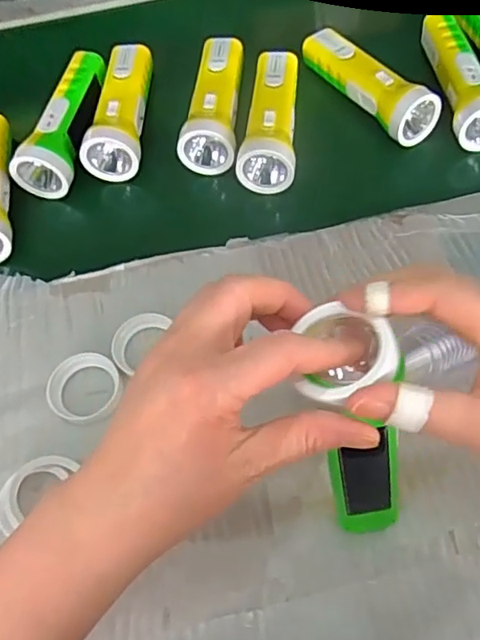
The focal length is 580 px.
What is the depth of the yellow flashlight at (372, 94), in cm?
55.0
